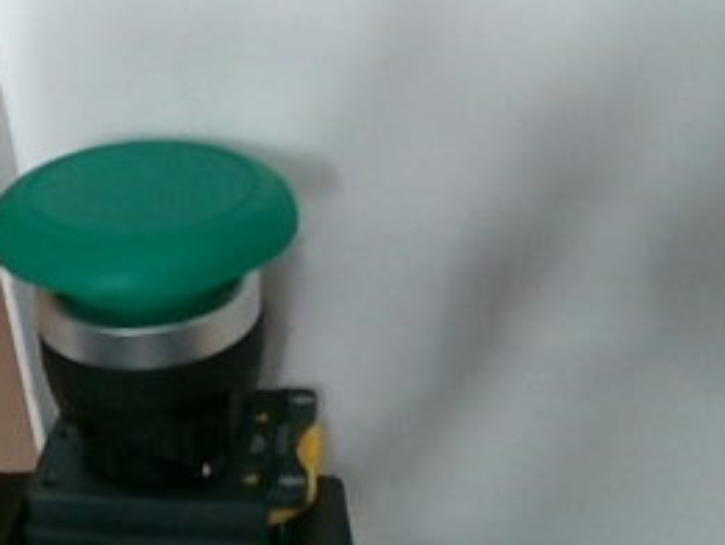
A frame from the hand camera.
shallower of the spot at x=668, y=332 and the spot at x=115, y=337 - The spot at x=115, y=337
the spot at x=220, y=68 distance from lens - 0.142 metres
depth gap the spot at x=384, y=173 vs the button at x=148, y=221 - 0.022 metres
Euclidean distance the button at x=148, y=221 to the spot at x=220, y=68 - 0.027 metres
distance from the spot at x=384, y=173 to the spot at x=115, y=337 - 0.045 metres
